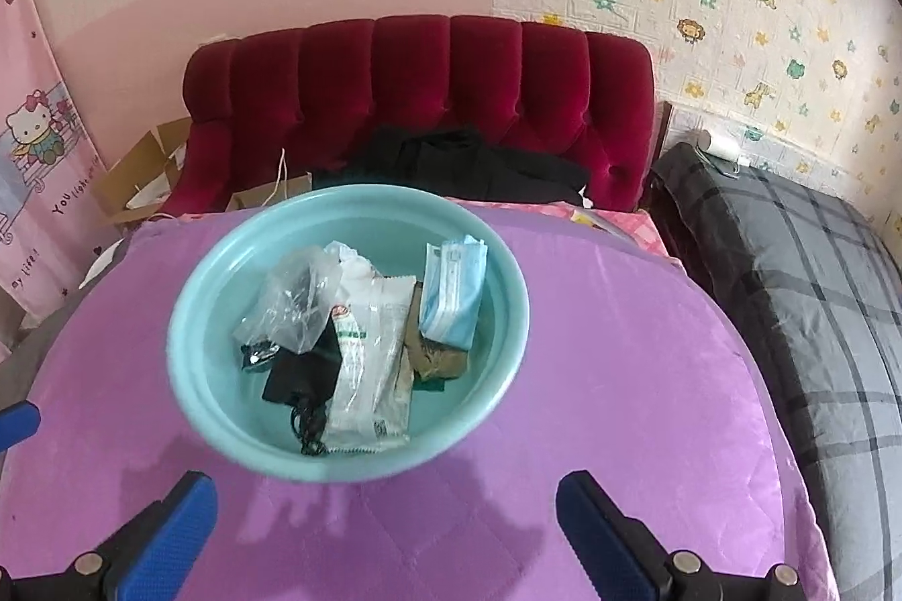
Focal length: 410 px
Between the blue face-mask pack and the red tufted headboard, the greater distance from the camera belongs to the red tufted headboard.
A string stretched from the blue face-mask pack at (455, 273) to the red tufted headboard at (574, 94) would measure 33.2 inches.
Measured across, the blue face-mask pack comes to 1.7 inches.
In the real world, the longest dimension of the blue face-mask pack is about 3.1 inches.
